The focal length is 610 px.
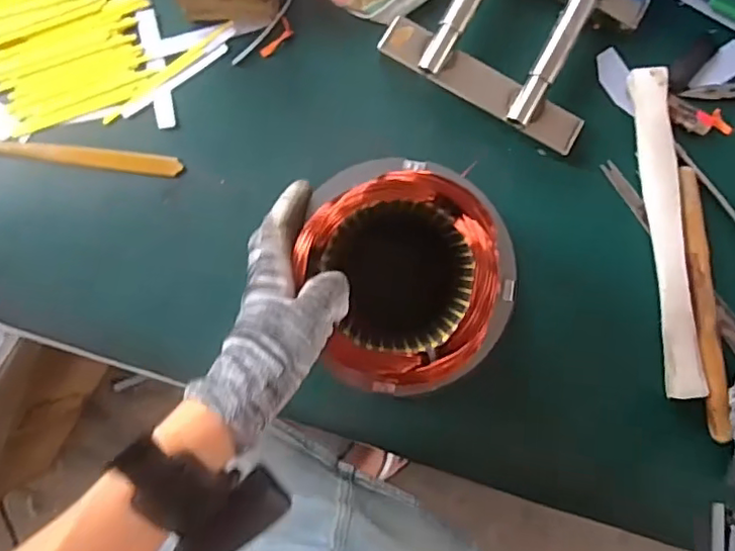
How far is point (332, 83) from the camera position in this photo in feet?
1.83

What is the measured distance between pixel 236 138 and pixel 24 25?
0.21 metres

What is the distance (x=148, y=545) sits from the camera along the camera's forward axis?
0.34 meters

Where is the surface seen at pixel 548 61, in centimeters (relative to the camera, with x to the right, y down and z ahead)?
(16.2, -19.2, 51.7)

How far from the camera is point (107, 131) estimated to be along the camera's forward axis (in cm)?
54.9

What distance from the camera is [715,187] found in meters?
0.53

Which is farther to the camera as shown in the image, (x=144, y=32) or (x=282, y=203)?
(x=144, y=32)

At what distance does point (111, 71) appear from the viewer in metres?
0.55

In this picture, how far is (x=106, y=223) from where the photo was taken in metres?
0.55

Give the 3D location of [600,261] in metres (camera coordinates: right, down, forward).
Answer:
(0.220, -0.015, 0.556)

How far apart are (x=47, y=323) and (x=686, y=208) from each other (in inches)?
22.69

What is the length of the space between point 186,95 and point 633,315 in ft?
1.50

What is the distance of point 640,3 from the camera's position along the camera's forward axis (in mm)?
529

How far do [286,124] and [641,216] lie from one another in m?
0.34

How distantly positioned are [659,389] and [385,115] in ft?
1.17

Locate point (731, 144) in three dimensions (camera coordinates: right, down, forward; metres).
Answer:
(0.353, -0.128, 0.552)

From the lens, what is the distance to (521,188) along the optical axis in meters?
0.56

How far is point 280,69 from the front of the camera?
1.828 feet

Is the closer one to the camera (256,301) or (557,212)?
(256,301)

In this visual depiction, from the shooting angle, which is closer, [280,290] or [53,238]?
[280,290]

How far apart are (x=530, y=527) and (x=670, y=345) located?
88.3cm
